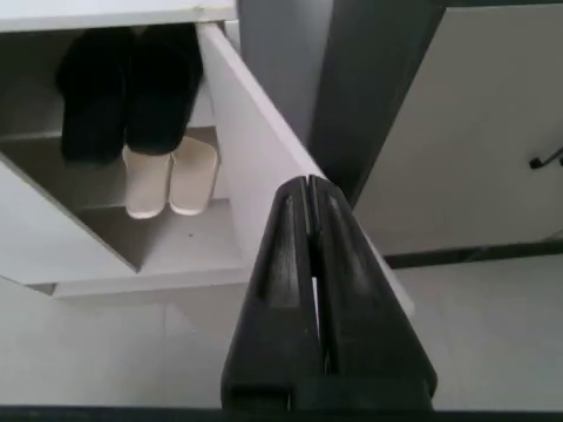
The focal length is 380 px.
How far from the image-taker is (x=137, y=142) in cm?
50.3

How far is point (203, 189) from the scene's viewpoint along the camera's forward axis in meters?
0.743

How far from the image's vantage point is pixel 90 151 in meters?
0.489

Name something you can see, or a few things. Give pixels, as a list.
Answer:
- door (258, 152)

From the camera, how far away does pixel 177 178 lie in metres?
0.746
